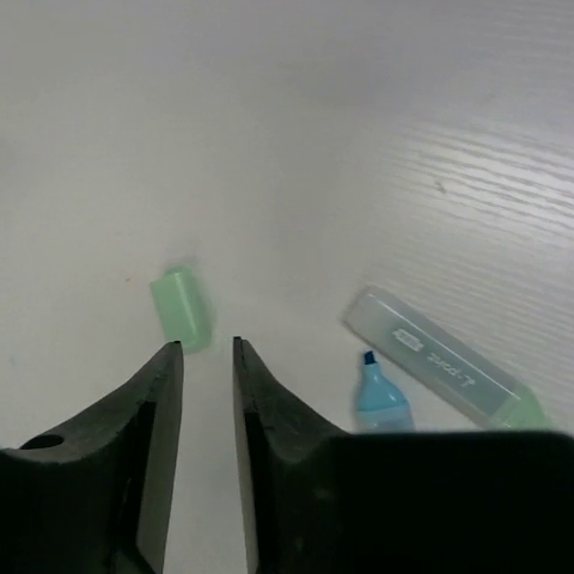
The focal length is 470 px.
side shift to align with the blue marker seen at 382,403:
8 cm right.
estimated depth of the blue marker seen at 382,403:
22 cm.
